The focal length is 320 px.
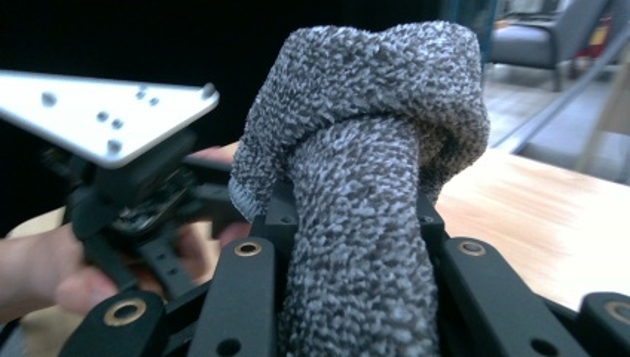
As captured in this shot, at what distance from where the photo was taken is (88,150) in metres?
0.13

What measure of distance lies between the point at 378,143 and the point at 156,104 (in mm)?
125

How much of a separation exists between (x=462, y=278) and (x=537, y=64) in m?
3.33

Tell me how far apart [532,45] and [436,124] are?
3.27 m

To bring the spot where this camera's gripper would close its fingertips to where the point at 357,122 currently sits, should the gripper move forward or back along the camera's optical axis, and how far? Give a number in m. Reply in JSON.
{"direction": "back", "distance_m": 0.032}

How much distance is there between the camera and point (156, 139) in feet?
0.49

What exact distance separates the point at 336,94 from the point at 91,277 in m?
0.15

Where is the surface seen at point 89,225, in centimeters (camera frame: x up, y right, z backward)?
(-2.3, -10.8, -15.4)

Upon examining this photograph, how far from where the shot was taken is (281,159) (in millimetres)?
95

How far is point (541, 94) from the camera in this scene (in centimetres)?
264.3

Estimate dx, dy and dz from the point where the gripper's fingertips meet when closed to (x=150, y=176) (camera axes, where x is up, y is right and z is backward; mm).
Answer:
(8, -92, -51)

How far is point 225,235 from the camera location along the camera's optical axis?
0.642ft

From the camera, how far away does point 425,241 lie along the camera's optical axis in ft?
0.27

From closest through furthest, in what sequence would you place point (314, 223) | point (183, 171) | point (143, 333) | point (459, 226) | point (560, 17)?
point (143, 333), point (314, 223), point (183, 171), point (459, 226), point (560, 17)

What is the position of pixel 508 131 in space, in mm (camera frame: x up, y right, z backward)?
(299, 1252, -2063)

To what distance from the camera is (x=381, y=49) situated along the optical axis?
0.262 feet

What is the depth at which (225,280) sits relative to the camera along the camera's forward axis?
62 mm

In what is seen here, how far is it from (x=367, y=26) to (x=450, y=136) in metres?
1.35

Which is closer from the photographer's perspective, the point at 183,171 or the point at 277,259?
the point at 277,259

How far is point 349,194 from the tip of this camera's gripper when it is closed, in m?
0.04

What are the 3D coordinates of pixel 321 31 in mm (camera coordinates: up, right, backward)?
(39, 2, -86)

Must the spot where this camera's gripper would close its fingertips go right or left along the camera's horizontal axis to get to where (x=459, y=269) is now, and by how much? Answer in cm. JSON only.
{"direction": "right", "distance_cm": 2.1}

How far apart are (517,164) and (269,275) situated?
508mm

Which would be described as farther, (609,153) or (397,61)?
(609,153)

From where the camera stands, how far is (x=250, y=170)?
107 mm

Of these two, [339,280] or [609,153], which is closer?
[339,280]

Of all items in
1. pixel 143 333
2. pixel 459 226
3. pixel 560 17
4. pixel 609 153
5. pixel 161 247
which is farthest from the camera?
pixel 560 17
